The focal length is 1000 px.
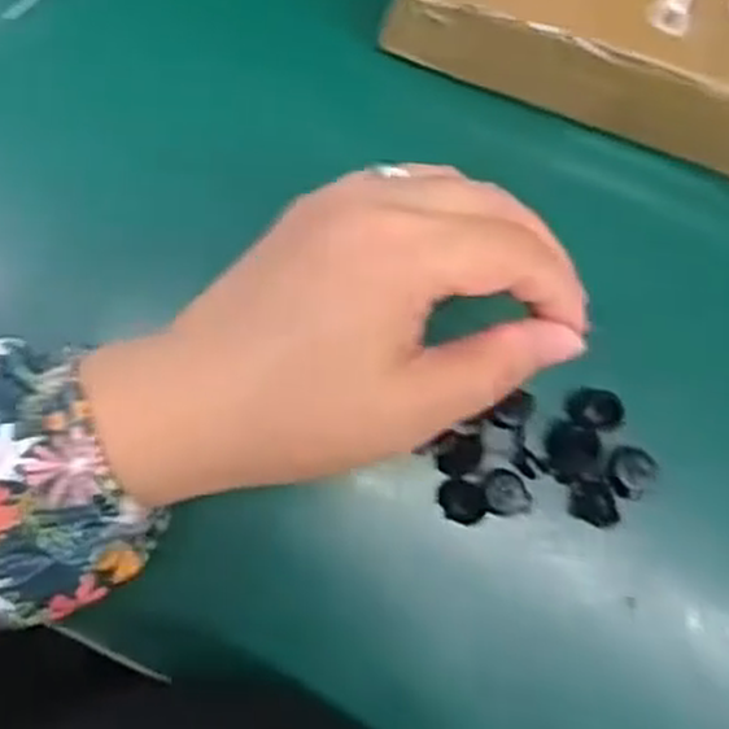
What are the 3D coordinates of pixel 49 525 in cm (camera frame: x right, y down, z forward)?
(-8.3, 4.2, 26.5)

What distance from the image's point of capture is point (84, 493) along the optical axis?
0.864 ft

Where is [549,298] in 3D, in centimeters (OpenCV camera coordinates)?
(5.0, -1.9, 28.4)

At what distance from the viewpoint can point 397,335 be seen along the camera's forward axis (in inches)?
10.29

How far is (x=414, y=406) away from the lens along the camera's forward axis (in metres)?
0.270

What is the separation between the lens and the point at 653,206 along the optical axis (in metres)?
0.429

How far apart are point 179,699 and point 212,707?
0.038 feet

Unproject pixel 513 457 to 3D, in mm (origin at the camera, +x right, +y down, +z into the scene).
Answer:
(52, 31, 379)

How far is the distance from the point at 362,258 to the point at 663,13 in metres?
0.215

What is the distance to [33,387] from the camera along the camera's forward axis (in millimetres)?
269

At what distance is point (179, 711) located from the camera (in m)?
0.365

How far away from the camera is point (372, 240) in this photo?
0.797ft

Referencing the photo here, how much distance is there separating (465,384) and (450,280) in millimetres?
31

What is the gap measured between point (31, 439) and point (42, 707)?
13.0 centimetres

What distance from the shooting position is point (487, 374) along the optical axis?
0.280m

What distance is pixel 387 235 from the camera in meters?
0.244
